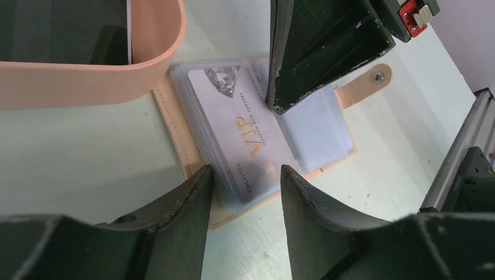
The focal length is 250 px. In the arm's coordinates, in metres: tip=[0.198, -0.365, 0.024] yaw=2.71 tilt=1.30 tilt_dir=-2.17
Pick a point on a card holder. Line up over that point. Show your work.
Card holder: pixel (175, 131)
Spot straight below the gripper: (243, 172)
Offset right in the image ≈ -0.040 m
Offset up in the image ≈ 0.023 m
Image right, in the arm's axes = (cos(yaw), sin(yaw)) = (cos(2.71), sin(2.71)) = (-0.908, 0.418)
Image up, in the arm's axes = (-sin(yaw), cos(yaw)) = (-0.418, -0.908)
Move = offset right × image right + offset up × image up = -0.040 × (-0.908, 0.418) + 0.023 × (-0.418, -0.908) = (0.027, -0.038) m
Target = tip + move = (0.198, -0.365) + (0.027, -0.038) = (0.225, -0.403) m
Distance to move = √(0.027² + (-0.038)²) = 0.047 m
Lined up to begin with (within 0.02 m)? 0.047 ≥ 0.02, so no
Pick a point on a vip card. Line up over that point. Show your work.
Vip card: pixel (239, 131)
Spot straight below the gripper: (243, 172)
Offset right in the image ≈ -0.004 m
Offset up in the image ≈ 0.026 m
Image right, in the arm's axes = (cos(yaw), sin(yaw)) = (cos(2.71), sin(2.71)) = (-0.908, 0.418)
Image up, in the arm's axes = (-sin(yaw), cos(yaw)) = (-0.418, -0.908)
Move = offset right × image right + offset up × image up = -0.004 × (-0.908, 0.418) + 0.026 × (-0.418, -0.908) = (-0.007, -0.025) m
Target = tip + move = (0.198, -0.365) + (-0.007, -0.025) = (0.191, -0.390) m
Distance to move = √((-0.007)² + (-0.025)²) = 0.026 m
Lined up to begin with (within 0.02 m)? 0.026 ≥ 0.02, so no
